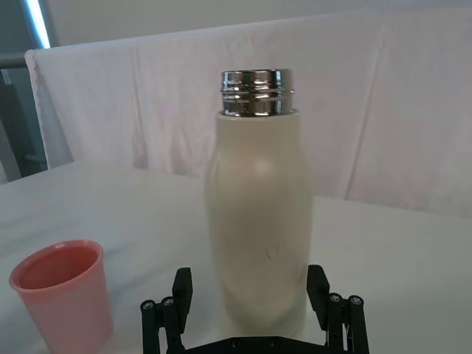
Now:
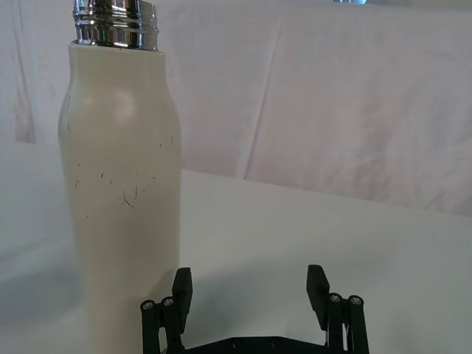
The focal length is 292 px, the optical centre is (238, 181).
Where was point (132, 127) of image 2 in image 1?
[272, 188]
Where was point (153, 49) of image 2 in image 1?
[290, 111]
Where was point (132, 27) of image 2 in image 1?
[271, 96]
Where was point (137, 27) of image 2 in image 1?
[276, 95]
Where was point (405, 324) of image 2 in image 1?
out of view
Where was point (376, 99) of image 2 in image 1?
out of view
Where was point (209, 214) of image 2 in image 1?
[313, 241]
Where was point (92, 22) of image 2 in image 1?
[237, 96]
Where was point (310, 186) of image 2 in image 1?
[423, 207]
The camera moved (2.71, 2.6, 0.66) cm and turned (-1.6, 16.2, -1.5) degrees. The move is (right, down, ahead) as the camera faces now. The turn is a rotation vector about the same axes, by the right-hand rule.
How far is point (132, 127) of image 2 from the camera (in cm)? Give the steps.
Same point in image 1: (272, 188)
Lens distortion: small
With the camera's turn undone = (272, 188) rotated by (1.6, -16.2, 1.5) degrees = (189, 180)
Shift in x = 189 − 132 = 57 px
Pixels from centre = 189 − 238 = -49 px
Depth = (focal length × move right − pixels from centre × move ahead) / shift = (292 × 2.71 − (-49) × 0.66) / 57 = (791.32 − (-32.34)) / 57 = 823.66 / 57 = 14.5 cm
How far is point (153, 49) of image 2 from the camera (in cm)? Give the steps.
Same point in image 1: (290, 111)
Lens distortion: small
With the camera's turn undone = (290, 111) rotated by (1.6, -16.2, 1.5) degrees = (209, 103)
Shift in x = 209 − 153 = 56 px
Pixels from centre = 209 − 238 = -29 px
Depth = (focal length × move right − pixels from centre × move ahead) / shift = (292 × 2.71 − (-29) × 0.66) / 56 = (791.32 − (-19.14)) / 56 = 810.46 / 56 = 14.5 cm
